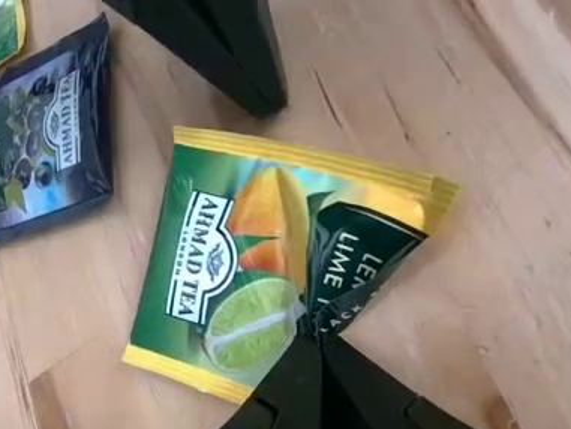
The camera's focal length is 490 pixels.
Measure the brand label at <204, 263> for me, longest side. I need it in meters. Looks like 0.035 meters.
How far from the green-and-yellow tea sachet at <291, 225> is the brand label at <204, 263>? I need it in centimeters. Around 2.7 centimeters.
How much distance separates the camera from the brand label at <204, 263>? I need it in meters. 0.135 meters.
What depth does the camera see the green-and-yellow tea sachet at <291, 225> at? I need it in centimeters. The depth is 12.4 centimeters.
